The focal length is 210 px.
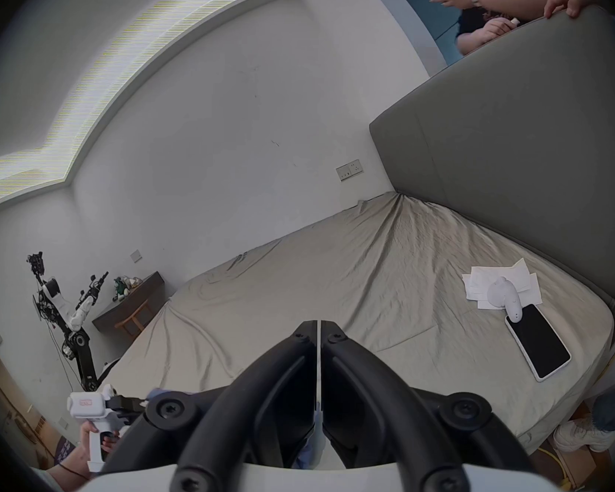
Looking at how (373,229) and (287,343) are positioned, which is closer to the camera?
(287,343)

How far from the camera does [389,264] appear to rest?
65.3 centimetres

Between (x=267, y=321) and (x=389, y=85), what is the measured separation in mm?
1665

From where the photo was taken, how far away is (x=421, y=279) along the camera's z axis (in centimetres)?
51.2

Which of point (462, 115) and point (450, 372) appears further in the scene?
point (462, 115)

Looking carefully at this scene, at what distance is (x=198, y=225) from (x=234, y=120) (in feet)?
2.894

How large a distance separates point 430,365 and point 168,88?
2234 mm

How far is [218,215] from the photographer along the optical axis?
1.571 meters

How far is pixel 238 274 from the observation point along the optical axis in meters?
1.272

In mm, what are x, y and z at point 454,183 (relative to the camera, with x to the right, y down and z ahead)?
(514, -214, 597)

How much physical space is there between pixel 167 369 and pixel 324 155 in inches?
59.88

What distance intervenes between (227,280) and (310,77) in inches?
59.09

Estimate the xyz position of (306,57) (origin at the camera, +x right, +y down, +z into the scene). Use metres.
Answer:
(-0.026, -1.347, 1.109)

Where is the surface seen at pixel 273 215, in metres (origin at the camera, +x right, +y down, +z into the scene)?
(-0.261, -0.226, 1.562)

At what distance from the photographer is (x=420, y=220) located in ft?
2.660

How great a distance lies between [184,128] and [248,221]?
936 mm

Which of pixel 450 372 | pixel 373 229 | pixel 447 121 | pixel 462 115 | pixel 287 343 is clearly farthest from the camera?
pixel 373 229

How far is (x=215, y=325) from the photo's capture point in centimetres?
80.5

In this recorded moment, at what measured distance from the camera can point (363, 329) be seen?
1.539 feet

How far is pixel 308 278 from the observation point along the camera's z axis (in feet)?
2.743

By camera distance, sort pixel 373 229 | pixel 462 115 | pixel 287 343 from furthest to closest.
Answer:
pixel 373 229 → pixel 462 115 → pixel 287 343

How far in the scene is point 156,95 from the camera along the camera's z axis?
3.892 ft

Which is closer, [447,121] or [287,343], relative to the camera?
[287,343]
